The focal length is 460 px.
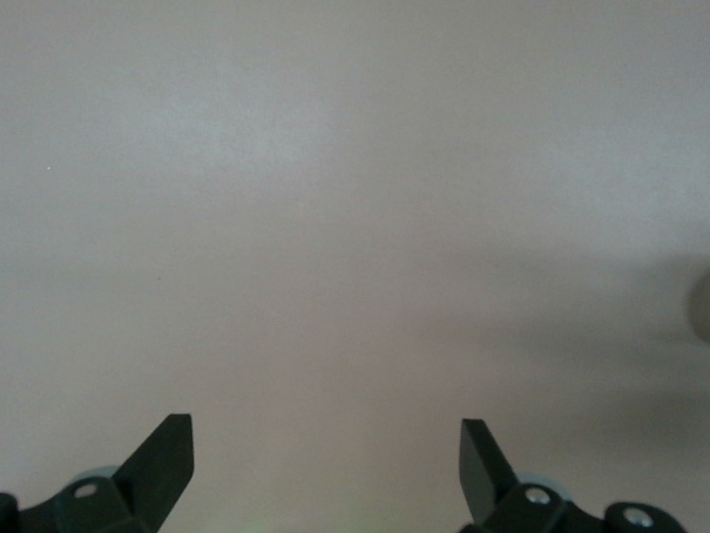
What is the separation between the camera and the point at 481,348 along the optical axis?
618 millimetres

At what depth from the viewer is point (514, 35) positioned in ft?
1.82

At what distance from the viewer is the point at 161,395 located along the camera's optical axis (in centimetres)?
65.7

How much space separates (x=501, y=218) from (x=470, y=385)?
232 millimetres

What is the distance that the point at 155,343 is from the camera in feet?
2.12

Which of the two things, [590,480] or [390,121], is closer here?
[390,121]

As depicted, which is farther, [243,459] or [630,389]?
[243,459]

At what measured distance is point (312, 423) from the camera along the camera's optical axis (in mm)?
650

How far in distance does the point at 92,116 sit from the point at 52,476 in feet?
1.77

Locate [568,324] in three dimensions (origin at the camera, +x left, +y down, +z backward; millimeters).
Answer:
(-286, 78, -606)

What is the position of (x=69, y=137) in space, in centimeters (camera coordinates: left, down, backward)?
(38.2, -17.2, -60.7)

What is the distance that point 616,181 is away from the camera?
57.5 centimetres

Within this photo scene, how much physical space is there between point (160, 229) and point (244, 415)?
11.33 inches

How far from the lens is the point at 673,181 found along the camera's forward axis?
57.1cm

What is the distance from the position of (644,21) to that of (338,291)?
50.0 cm

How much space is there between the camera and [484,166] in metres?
0.58

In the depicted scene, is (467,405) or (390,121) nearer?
(390,121)

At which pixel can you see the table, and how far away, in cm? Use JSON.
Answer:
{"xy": [326, 437], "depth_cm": 65.1}
